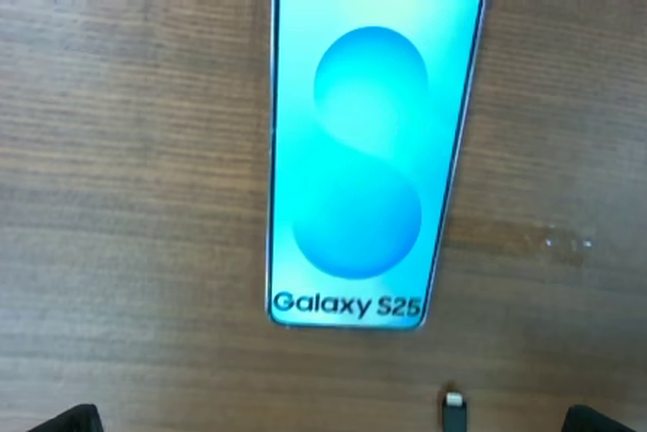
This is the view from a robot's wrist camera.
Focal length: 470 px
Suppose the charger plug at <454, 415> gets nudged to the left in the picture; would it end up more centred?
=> yes
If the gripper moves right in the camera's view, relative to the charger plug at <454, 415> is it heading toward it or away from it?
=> toward it
